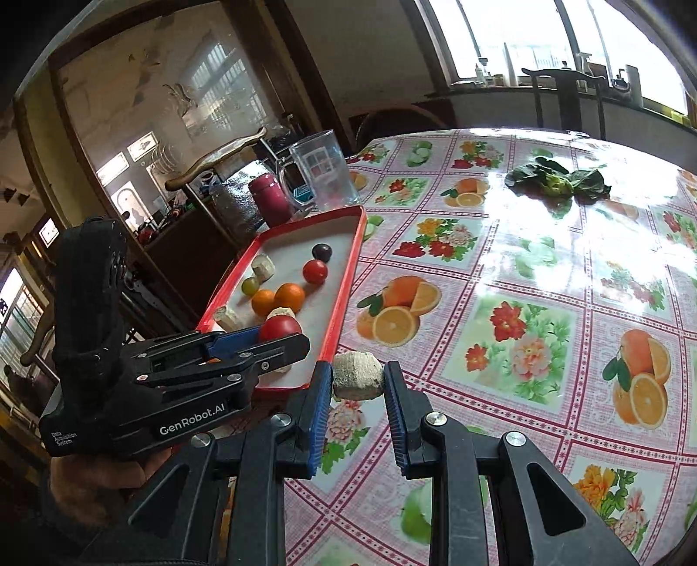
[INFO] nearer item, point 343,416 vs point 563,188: point 343,416
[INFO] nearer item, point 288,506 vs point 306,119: point 288,506
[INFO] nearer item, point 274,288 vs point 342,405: point 342,405
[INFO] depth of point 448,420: 3.0in
